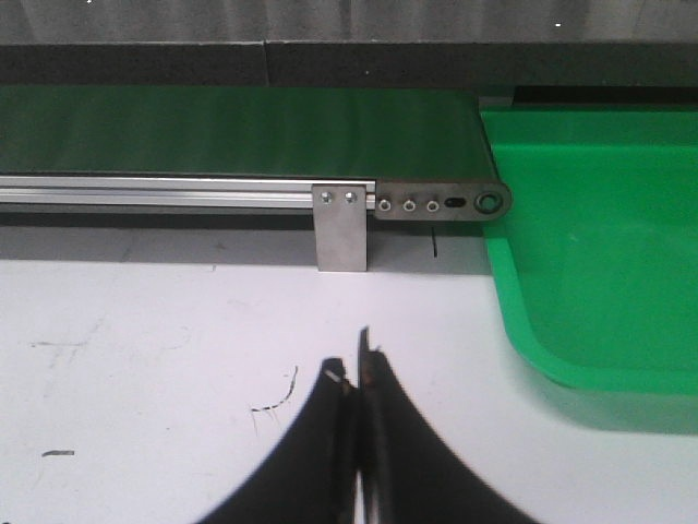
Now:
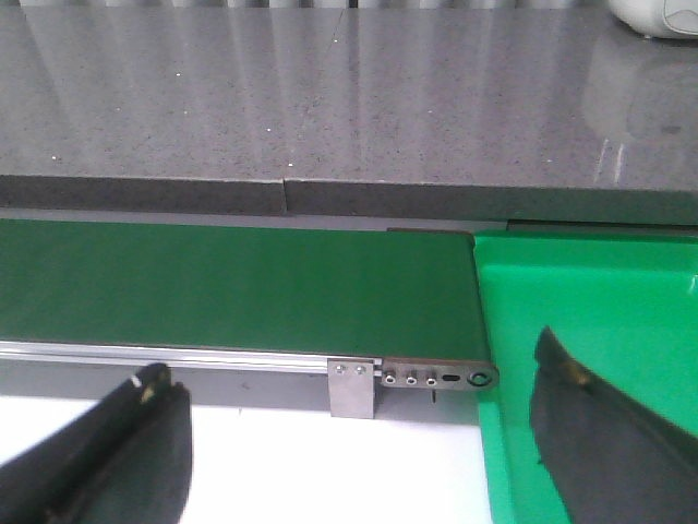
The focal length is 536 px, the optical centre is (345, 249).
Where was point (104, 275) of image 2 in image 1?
[58, 123]
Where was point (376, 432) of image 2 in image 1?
[370, 286]
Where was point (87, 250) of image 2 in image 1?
[42, 105]
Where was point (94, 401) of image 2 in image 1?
[46, 262]
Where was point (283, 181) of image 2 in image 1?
[264, 43]
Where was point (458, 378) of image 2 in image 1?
[463, 202]
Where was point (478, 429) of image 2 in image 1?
[488, 276]
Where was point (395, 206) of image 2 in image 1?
[389, 73]
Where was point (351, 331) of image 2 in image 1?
[340, 161]
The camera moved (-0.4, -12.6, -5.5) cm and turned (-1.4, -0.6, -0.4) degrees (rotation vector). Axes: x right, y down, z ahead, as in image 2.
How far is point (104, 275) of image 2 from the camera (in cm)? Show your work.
Match in image 1: (58, 123)
Lens distortion: small
With the camera's turn undone = (58, 123) rotated by (1.4, 0.6, 0.4) degrees = (64, 108)
Parallax in y = 108 - 275 = -167 px
Pixels from centre = 108 - 249 = -141 px
Depth = (focal length * move down - pixels from centre * move ahead) / parallax = (536 * (-12.6) - (-141) * (-5.5)) / (-167) = (-6753.6 - 775.5) / (-167) = -7529.1 / (-167) = 45.1 cm
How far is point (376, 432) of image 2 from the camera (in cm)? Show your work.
Match in image 1: (370, 286)
Lens distortion: small
With the camera's turn undone = (370, 286) rotated by (1.4, 0.6, 0.4) degrees = (375, 273)
Parallax in y = 273 - 432 = -159 px
Pixels from centre = 273 - 249 = 24 px
Depth = (focal length * move down - pixels from centre * move ahead) / parallax = (536 * (-12.6) - 24 * (-5.5)) / (-159) = (-6753.6 - (-132)) / (-159) = -6621.6 / (-159) = 41.6 cm
